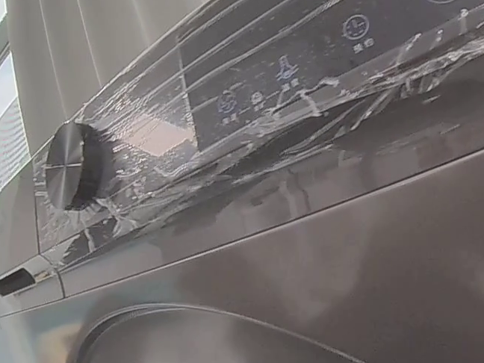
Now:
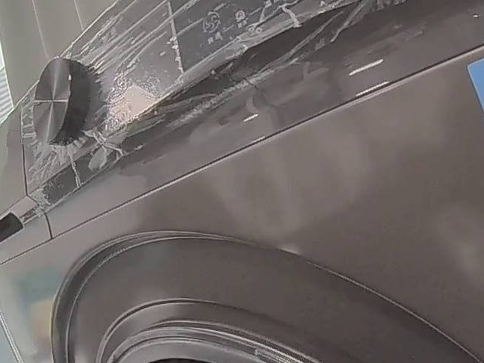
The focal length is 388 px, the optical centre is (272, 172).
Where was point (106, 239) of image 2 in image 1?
[119, 305]
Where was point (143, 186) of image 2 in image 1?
[158, 258]
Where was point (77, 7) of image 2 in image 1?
[91, 45]
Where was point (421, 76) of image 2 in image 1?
[446, 169]
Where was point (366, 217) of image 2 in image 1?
[386, 307]
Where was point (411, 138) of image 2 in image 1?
[434, 232]
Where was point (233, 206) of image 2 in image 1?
[249, 287]
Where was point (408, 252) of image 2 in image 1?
[428, 343]
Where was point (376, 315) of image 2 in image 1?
out of view
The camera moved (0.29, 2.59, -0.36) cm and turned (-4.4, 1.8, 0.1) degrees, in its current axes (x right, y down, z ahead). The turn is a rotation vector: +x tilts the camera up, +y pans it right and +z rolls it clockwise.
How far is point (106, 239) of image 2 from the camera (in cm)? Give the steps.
Match in image 1: (119, 305)
Lens distortion: too large to triangulate
Depth by eye ≈ 25.5 cm
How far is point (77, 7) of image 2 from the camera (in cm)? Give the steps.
Match in image 1: (91, 45)
Lens distortion: too large to triangulate
Depth by eye ≈ 96.2 cm
